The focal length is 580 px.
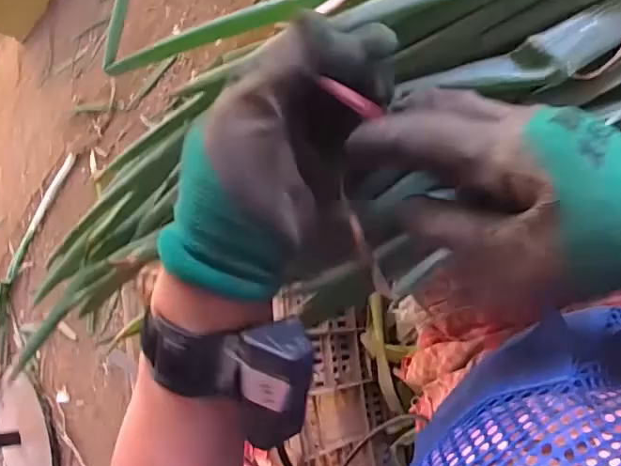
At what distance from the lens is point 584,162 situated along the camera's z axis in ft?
0.695

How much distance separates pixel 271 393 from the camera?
0.904 feet

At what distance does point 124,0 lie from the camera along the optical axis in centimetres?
41.3

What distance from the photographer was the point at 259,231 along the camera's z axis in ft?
0.911

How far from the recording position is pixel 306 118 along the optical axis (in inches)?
12.81

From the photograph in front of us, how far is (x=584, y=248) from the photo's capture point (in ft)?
0.688

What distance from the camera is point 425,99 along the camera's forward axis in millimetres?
281

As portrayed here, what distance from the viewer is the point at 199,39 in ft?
1.120

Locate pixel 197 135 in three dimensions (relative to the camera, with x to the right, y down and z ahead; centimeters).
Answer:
(-5.7, -4.6, 27.5)

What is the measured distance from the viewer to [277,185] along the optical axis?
277 millimetres
